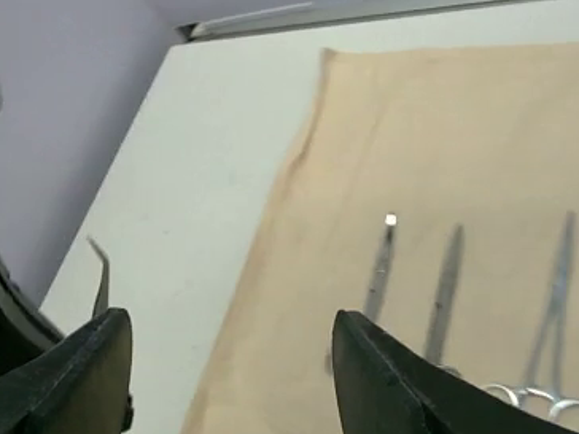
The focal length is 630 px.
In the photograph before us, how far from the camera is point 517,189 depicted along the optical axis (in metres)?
0.467

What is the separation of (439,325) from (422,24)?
0.304m

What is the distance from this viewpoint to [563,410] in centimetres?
38.0

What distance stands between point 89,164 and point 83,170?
1.3 centimetres

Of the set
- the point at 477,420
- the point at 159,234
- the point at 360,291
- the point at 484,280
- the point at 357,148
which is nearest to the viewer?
the point at 477,420

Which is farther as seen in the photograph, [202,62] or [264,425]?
[202,62]

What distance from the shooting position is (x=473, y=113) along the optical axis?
519 millimetres

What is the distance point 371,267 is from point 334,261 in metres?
0.033

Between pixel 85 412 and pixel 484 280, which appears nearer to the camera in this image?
pixel 85 412

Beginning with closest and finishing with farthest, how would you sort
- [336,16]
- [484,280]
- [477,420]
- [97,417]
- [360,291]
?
[477,420], [97,417], [484,280], [360,291], [336,16]

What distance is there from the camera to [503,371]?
1.337 ft

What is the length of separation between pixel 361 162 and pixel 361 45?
14.9 cm

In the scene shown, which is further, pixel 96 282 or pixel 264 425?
pixel 96 282

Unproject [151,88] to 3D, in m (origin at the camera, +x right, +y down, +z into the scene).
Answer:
(-0.174, -0.162, 0.781)

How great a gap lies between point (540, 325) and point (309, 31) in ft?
1.331

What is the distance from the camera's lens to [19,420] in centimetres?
7.6

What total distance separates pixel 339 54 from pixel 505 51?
0.154 metres

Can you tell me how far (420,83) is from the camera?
0.560 meters

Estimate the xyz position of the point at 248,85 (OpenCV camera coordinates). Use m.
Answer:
(-0.045, -0.143, 0.684)

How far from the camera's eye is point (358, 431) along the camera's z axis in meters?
0.119

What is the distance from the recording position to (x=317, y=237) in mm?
531

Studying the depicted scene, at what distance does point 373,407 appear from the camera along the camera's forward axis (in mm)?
108

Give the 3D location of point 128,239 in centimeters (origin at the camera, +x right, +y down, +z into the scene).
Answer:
(-17.2, 2.4, 65.4)
